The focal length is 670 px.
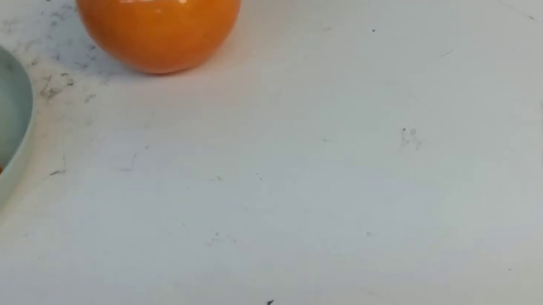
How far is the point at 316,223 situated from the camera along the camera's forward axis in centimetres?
28.1

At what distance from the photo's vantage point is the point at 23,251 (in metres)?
0.291

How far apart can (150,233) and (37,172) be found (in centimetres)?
7.0

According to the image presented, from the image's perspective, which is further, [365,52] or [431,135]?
[365,52]

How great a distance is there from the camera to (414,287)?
9.92 inches

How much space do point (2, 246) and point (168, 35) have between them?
0.393 ft

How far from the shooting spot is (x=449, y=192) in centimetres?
28.4

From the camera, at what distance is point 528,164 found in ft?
0.948

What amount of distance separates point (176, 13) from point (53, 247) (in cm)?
12.1

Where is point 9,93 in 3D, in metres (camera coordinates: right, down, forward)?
(-0.129, -0.030, 0.355)

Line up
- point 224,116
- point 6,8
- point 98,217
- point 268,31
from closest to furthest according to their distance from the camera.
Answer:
point 98,217, point 224,116, point 268,31, point 6,8

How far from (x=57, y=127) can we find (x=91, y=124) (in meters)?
0.016

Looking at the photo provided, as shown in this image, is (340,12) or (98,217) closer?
(98,217)

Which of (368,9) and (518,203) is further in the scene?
(368,9)

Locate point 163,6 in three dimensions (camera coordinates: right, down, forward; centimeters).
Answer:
(-5.1, -7.0, 32.8)

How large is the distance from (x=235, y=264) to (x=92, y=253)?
60 millimetres

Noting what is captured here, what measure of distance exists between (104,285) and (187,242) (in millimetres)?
35

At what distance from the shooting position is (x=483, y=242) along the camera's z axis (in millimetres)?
262

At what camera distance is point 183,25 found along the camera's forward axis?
1.095 ft

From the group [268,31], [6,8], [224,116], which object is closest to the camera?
[224,116]

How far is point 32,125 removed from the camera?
1.043 ft

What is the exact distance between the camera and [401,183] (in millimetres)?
291

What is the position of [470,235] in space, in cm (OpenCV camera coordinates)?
(8.1, 3.4, 26.6)
